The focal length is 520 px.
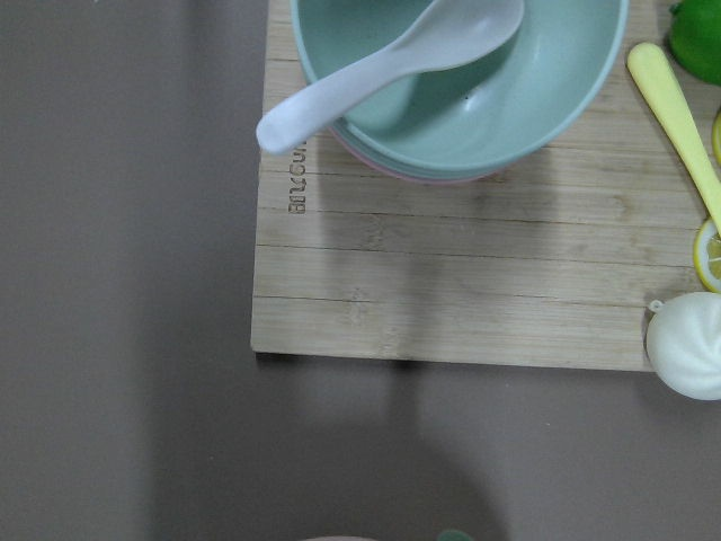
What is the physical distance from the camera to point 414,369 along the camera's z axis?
12.64 inches

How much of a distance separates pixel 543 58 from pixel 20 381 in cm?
35.5

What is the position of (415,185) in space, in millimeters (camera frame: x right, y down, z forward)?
(32, -50, 311)

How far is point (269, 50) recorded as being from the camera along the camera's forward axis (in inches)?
12.39

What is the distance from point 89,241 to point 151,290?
50 mm

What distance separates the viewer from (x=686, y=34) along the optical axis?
0.939ft

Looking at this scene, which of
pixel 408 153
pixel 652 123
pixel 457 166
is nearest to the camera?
pixel 457 166

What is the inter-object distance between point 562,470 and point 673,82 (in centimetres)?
23.9

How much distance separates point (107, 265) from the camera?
32.7 cm

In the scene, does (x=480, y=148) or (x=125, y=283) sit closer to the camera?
(x=480, y=148)

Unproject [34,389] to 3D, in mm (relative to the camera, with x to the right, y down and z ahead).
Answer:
(-206, 76, 327)

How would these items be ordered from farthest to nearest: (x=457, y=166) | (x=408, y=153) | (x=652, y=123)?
(x=652, y=123)
(x=408, y=153)
(x=457, y=166)

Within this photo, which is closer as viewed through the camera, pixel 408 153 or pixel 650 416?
pixel 408 153

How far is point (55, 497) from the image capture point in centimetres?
32.5

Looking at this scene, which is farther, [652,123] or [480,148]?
[652,123]

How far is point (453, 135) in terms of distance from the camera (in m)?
0.25

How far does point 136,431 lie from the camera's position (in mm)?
325

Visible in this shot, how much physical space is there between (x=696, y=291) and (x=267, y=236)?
0.843 ft

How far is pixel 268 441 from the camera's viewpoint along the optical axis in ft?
1.06

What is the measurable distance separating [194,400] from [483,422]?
17.9 centimetres

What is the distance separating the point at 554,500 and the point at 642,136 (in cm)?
22.6

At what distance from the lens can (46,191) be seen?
0.33 metres

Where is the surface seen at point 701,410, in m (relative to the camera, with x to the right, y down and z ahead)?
(0.206, 0.086, 0.316)
